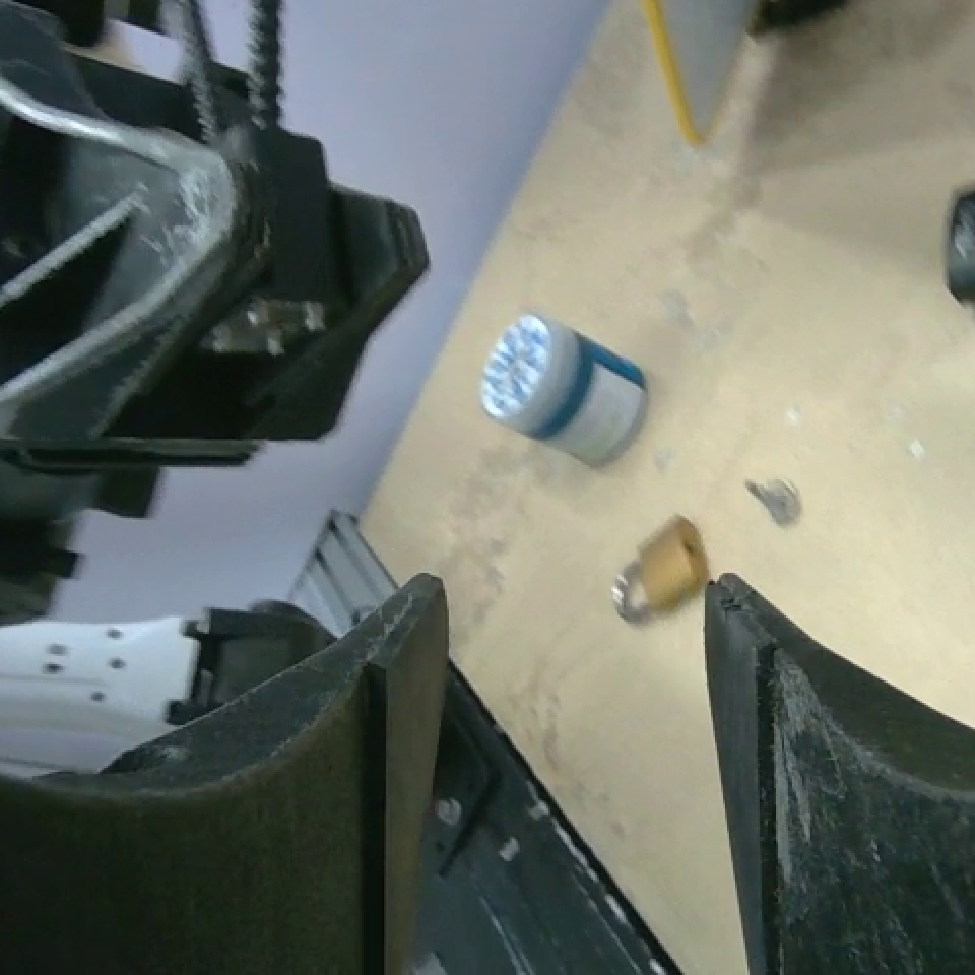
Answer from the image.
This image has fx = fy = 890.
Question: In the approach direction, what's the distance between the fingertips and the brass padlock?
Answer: 155 millimeters.

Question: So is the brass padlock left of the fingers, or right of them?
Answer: Right.

